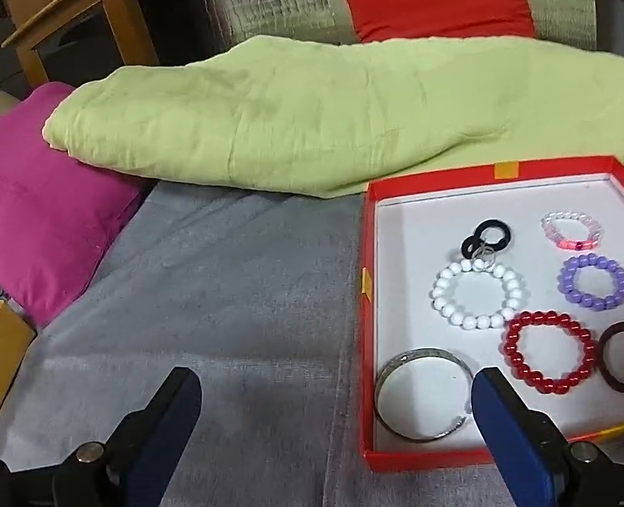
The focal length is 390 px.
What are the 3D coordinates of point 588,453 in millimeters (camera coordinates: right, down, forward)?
(60, 44, 61)

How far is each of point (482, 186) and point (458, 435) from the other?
247 millimetres

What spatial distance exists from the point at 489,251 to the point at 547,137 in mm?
176

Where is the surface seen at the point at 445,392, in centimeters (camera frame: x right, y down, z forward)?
(8.0, 8.3, 21.5)

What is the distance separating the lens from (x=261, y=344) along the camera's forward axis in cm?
29.2

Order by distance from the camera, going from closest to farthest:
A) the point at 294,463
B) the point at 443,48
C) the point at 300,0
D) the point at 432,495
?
the point at 432,495
the point at 294,463
the point at 443,48
the point at 300,0

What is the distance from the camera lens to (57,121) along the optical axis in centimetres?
42.2

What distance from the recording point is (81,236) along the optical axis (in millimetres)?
437

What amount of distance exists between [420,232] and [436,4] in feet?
2.150

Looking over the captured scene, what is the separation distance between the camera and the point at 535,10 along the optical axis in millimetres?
684

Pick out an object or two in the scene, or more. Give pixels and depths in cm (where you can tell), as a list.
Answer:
- folded green blanket (366, 116): 40.0 cm
- silver bangle (380, 396)
- magenta cushion (21, 225): 40.0 cm

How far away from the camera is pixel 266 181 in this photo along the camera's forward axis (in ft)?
1.370

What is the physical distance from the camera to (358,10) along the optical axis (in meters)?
0.771

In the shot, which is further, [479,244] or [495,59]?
[495,59]

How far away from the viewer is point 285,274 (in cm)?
34.6

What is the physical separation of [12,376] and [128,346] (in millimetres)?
193

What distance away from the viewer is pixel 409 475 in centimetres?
18.7

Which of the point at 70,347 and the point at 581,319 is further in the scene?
the point at 70,347
